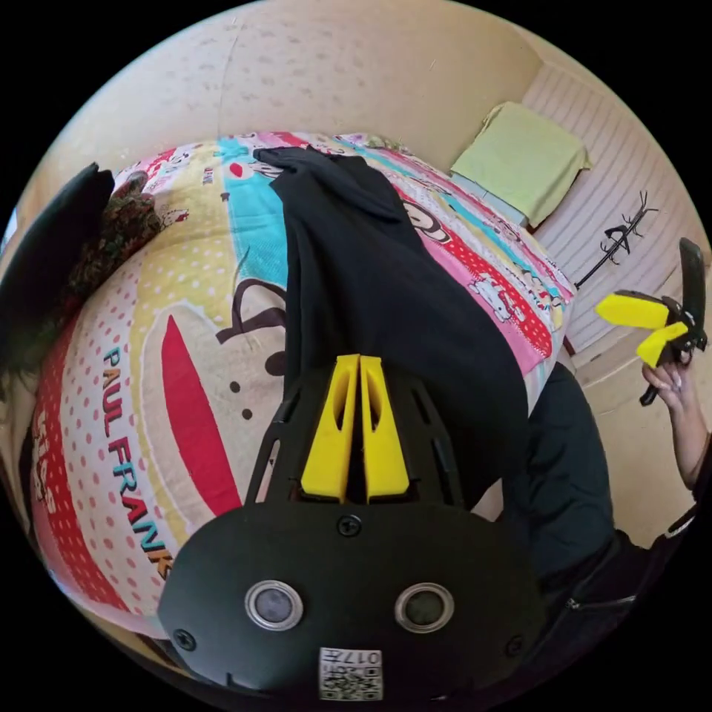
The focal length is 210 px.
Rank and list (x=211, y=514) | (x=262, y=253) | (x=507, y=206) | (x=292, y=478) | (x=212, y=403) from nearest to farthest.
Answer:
1. (x=292, y=478)
2. (x=211, y=514)
3. (x=212, y=403)
4. (x=262, y=253)
5. (x=507, y=206)

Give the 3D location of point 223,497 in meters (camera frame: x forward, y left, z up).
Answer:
(0.100, 0.085, -0.084)

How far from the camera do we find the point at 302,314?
17.5 centimetres

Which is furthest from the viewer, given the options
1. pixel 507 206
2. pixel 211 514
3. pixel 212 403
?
pixel 507 206

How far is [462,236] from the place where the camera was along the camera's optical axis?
422mm

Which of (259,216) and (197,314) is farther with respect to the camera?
(259,216)

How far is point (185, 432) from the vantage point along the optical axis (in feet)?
0.361

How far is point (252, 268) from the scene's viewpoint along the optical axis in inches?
7.61

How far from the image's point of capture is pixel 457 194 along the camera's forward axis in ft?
2.391

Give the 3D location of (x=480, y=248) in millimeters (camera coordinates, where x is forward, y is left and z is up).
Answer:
(424, -308, 285)

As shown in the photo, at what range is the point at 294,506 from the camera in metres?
0.050

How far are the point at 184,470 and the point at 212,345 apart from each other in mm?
96

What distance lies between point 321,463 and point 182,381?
0.441 feet

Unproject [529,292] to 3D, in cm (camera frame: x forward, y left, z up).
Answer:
(38.4, -41.3, 16.9)

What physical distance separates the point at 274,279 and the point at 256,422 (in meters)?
0.140

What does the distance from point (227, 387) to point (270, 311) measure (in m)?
0.076

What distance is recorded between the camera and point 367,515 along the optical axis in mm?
48

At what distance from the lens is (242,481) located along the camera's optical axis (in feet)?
0.353

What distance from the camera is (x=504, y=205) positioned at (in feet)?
4.245

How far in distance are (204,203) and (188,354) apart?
31.5 centimetres

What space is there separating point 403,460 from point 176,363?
0.174 meters

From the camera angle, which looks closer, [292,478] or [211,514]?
[292,478]
